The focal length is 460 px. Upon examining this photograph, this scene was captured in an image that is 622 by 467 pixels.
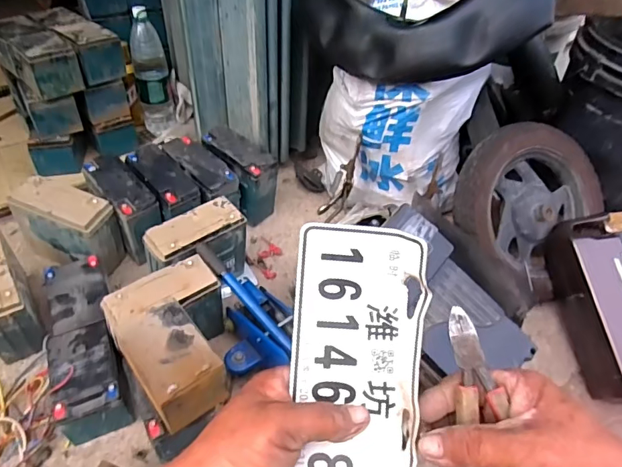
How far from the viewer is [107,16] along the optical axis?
1.250m

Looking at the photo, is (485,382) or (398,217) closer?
(485,382)

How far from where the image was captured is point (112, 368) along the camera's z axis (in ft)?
2.414

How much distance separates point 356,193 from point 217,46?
480mm

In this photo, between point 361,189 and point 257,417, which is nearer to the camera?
point 257,417

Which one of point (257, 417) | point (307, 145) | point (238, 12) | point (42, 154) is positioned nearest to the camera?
point (257, 417)

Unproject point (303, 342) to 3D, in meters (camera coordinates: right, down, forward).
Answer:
(-0.005, 0.076, 0.322)

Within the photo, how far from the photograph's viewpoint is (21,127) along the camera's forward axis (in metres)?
1.353

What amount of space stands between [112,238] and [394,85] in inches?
24.84

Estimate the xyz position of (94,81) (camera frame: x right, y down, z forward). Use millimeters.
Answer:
(-522, -366, 1111)

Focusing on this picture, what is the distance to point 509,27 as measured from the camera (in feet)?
2.546

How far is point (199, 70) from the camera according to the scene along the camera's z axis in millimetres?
1101

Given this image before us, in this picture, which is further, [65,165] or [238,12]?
[65,165]

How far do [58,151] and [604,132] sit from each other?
50.16 inches

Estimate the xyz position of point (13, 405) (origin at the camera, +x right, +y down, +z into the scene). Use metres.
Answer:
(-0.498, 0.288, 0.767)

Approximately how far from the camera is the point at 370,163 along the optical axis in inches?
40.68

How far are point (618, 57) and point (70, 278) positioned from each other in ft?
3.810

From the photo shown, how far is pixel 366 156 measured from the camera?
1.026 metres

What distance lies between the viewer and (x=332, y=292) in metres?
0.327

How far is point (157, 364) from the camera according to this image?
0.636 metres

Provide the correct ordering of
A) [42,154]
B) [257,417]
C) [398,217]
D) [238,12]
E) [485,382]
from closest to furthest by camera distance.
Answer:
[257,417] → [485,382] → [398,217] → [238,12] → [42,154]

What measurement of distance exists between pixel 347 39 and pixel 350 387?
0.725m

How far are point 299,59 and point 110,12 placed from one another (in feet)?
1.858
